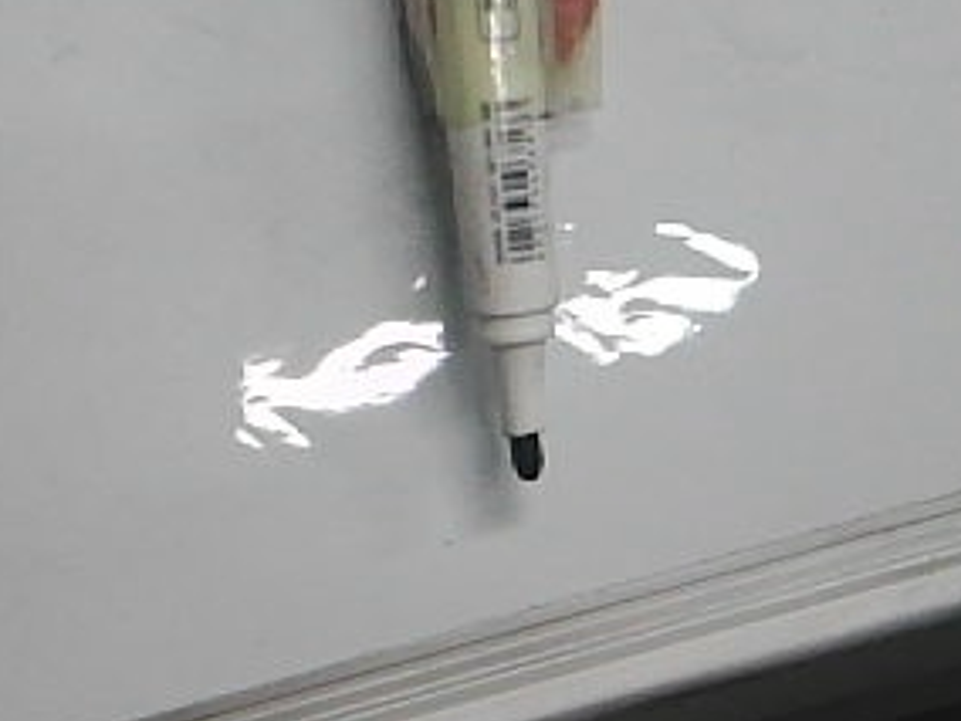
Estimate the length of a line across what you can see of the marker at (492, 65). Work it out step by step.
Real size: about 1.7 cm
Edge pixels: (432, 71), (547, 60)
Apparent size = sqrt((547 - 432)^2 + (71 - 60)^2) = 116 px
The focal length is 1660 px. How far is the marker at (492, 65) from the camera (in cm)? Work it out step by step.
Distance = focal length * real size / apparent size = 1660 * 1.7 / 116 = 24.3 cm
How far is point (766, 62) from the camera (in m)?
0.272
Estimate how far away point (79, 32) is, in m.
0.254
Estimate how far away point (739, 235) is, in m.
0.274
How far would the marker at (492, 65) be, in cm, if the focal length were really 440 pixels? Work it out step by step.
Distance = focal length * real size / apparent size = 440 * 1.7 / 116 = 6.4 cm
